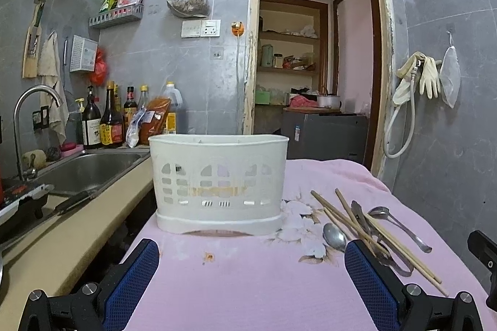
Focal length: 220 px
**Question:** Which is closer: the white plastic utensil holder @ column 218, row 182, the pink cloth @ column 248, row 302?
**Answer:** The pink cloth.

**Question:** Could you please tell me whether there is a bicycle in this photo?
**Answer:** No, there is no bicycle in view.

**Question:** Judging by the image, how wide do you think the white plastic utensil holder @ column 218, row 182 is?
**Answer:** Around 174 millimetres.

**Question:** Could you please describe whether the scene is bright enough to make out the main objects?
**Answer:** Yes, the lighting is adequate and the main objects can be made out clearly.

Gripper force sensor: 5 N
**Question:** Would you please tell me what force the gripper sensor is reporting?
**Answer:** The gripper force sensor is reporting 5 N.

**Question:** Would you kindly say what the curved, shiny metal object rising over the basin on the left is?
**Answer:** It is a faucet.

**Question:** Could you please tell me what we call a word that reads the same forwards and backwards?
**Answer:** A word that reads the same in both directions is called a palindrome.

